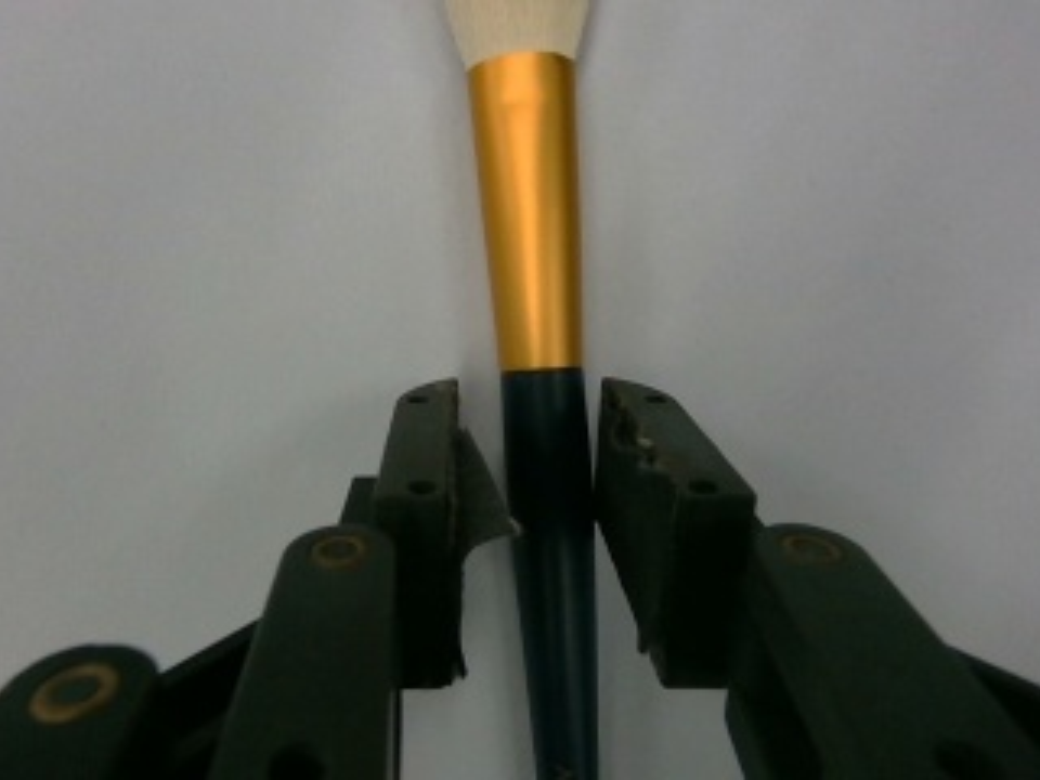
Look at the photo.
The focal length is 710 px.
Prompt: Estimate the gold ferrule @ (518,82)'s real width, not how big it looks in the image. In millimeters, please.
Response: 12 millimeters or so.

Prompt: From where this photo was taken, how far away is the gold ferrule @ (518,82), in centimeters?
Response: Estimated at 10 centimeters.

